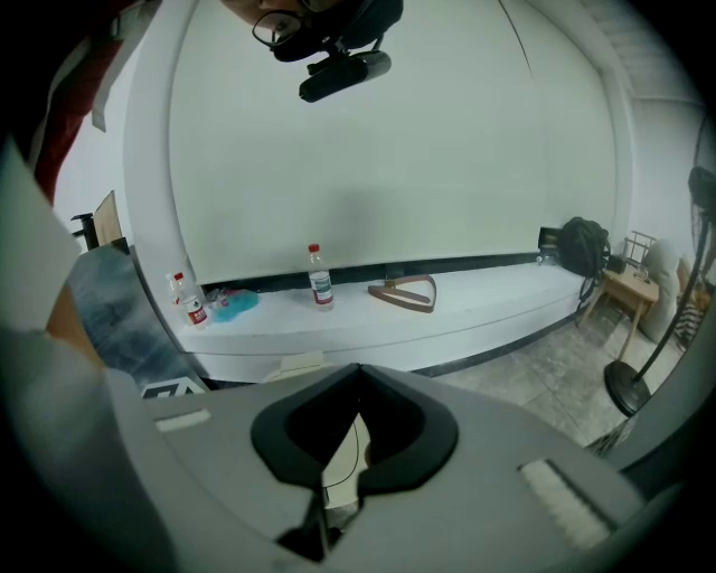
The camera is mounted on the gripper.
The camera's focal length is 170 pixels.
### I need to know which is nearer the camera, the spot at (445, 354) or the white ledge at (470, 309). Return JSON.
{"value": "white ledge at (470, 309)"}

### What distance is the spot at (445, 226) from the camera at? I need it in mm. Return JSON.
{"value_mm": 587}

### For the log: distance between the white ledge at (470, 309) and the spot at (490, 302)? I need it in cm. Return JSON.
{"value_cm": 10.0}

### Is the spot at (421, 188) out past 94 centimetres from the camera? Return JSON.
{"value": false}

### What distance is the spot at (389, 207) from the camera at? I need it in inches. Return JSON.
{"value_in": 21.5}

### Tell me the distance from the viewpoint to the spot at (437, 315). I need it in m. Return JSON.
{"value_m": 0.509}

